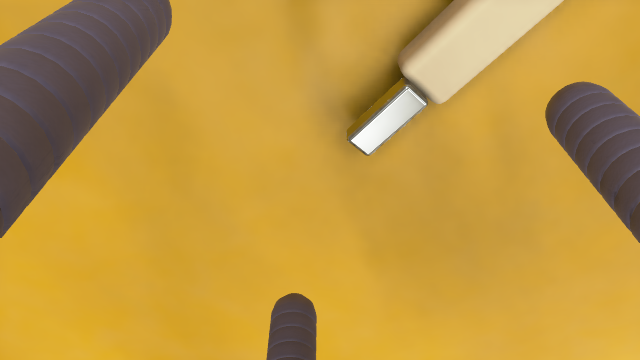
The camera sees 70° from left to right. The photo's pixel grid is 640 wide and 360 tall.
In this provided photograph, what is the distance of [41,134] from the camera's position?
58mm

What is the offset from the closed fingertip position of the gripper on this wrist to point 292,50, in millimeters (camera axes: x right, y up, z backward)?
(-21, 68, -127)

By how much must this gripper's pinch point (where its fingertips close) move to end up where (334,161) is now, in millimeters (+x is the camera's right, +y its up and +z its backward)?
(4, 6, -175)

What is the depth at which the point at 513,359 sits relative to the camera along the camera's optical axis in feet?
1.53

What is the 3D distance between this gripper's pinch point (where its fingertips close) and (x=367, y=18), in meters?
0.14

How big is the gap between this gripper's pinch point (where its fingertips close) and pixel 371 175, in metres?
0.18

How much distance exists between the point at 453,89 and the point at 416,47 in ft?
0.10

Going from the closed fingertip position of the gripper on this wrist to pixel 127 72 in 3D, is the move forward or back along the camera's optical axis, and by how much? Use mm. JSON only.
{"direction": "back", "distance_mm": 57}

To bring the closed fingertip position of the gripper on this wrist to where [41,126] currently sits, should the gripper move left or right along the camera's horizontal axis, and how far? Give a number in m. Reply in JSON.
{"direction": "left", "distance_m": 0.041}

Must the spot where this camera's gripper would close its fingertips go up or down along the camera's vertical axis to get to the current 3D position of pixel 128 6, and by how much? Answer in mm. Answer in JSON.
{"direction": "up", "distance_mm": 27}

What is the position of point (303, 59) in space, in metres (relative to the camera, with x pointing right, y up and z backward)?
(-0.010, 0.071, -0.271)

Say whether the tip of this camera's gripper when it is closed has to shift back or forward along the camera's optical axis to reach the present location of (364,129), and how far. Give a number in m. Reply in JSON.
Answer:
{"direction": "forward", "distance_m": 0.130}

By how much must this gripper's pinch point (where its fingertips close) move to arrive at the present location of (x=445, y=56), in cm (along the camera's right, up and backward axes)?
(6.2, 5.9, -10.6)

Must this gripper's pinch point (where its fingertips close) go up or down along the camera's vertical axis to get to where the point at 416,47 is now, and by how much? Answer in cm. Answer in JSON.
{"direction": "up", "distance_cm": 6.5}

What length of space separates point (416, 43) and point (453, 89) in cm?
3.3

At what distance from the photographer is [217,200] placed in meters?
0.33

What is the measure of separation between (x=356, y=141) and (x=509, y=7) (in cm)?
10.6

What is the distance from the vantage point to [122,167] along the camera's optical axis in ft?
1.03

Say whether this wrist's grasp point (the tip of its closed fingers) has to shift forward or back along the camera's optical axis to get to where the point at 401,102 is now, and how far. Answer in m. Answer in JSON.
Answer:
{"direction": "forward", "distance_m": 0.120}

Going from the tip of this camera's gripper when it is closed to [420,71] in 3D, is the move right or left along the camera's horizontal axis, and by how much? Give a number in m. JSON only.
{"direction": "right", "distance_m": 0.049}
